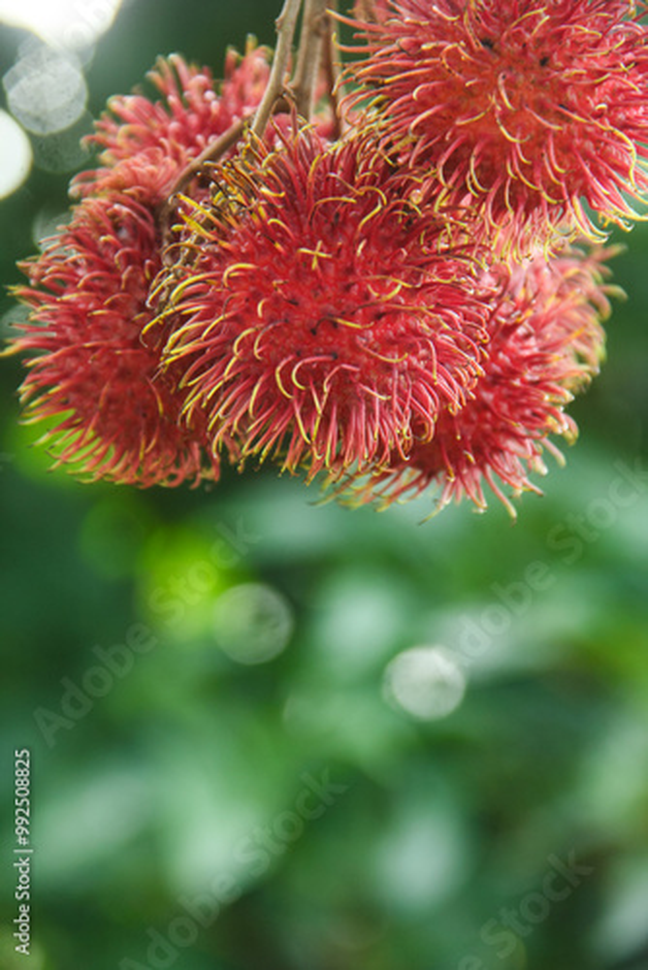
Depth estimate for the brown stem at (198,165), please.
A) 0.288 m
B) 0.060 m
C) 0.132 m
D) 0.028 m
A) 0.288 m
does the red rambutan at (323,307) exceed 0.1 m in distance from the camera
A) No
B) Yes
B) Yes
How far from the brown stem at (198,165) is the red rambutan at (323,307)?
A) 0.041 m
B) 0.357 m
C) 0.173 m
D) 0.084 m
A) 0.041 m
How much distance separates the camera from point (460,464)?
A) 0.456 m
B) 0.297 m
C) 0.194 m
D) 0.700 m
B) 0.297 m
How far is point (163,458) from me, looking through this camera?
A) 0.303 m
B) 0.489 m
A) 0.303 m
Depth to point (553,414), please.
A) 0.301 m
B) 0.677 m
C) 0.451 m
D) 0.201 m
A) 0.301 m
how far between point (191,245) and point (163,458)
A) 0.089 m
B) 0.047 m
B) 0.047 m
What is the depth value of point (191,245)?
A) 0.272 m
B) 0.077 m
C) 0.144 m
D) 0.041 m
A) 0.272 m
